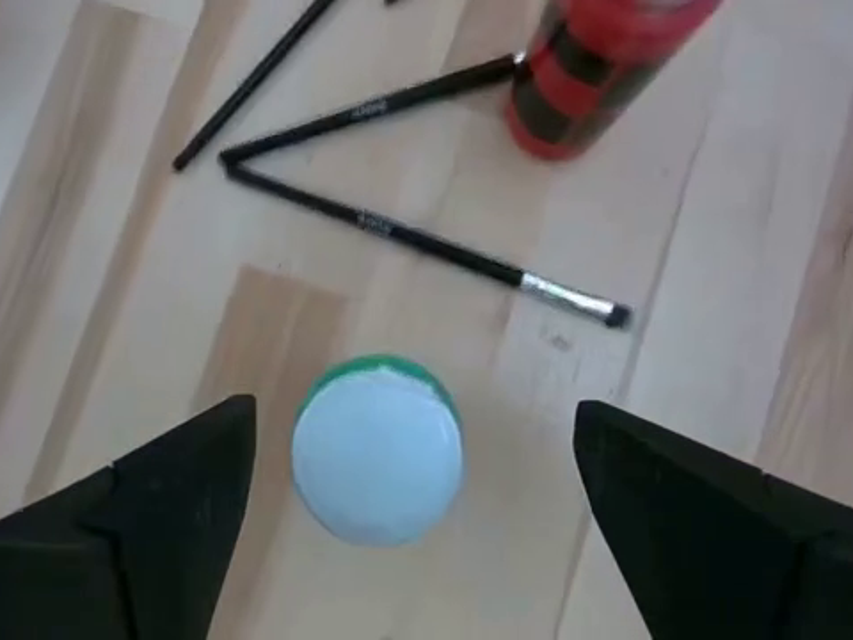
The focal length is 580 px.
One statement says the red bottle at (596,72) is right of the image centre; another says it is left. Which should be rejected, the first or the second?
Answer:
The second.
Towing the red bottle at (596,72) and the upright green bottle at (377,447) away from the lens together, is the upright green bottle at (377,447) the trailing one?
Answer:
Yes.
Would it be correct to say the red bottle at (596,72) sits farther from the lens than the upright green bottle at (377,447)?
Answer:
Yes.
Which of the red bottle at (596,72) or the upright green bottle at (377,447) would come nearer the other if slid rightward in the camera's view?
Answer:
The upright green bottle.
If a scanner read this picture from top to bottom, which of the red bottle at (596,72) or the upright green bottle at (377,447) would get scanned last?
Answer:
The upright green bottle.
